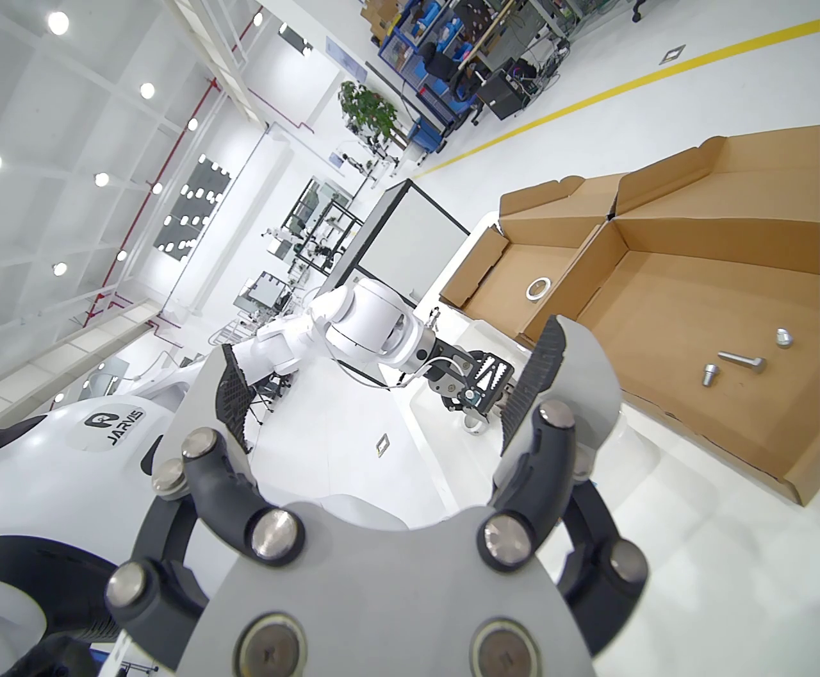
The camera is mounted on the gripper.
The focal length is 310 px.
1. How much length does the green plant have? Use cm. Just the number.
101.8
2. The green plant less wide than 20 cm? Return a boolean.
false
3. Seen from the camera, which is farther off, the bolt at (126,584) or the washer box at (548,222)?
washer box
